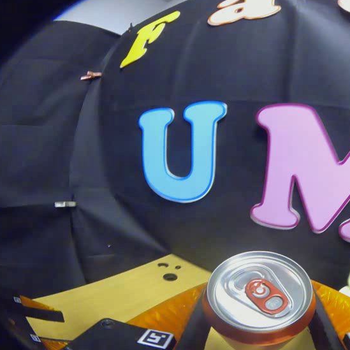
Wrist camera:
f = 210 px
> Is the pop can seen at 259,298 set back farther from the camera than point 293,143? True or false?
false
> So how far is point 93,164 from point 269,172? Roughly is fine.
62cm
> At what distance from the camera does point 93,164 appear? Roughly is fine.
74cm
